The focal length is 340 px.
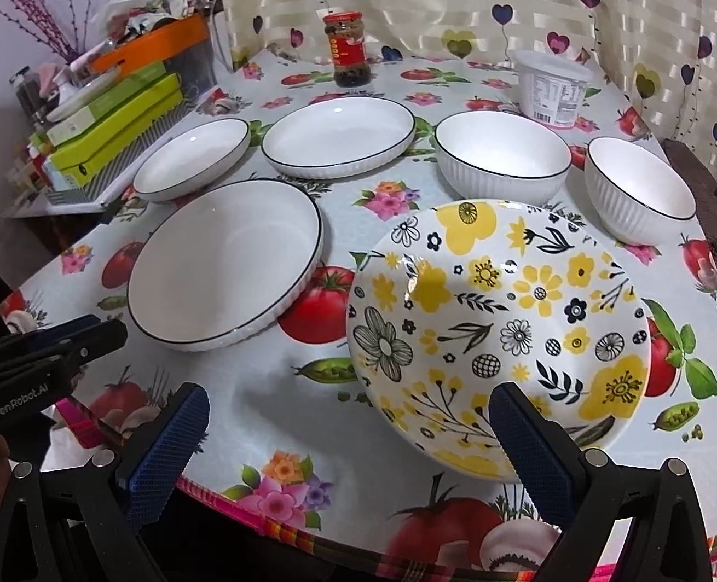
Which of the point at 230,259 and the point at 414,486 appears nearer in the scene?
the point at 414,486

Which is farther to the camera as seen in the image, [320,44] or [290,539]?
[320,44]

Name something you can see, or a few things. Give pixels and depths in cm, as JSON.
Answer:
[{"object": "white tub", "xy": [553, 86], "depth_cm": 31.3}, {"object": "yellow flowered bowl", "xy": [501, 327], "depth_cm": 19.9}]

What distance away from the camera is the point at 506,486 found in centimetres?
14.9

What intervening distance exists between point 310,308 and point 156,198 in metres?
0.26

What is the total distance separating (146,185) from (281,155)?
0.647 ft

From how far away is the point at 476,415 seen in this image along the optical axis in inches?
6.69

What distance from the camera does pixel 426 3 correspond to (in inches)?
17.95

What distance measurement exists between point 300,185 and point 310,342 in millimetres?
182

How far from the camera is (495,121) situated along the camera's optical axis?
0.27 metres

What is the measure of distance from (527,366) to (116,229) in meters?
0.47

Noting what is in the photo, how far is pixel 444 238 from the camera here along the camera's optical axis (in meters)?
0.22

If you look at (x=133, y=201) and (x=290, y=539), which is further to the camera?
(x=133, y=201)

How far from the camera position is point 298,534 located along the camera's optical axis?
147mm

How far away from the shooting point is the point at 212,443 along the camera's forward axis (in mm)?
183

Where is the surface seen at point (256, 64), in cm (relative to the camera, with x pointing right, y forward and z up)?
(-21.1, 57.4, 48.1)

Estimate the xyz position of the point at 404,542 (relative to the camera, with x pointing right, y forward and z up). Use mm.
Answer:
(25, 136, -128)

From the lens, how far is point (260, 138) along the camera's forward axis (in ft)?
1.38
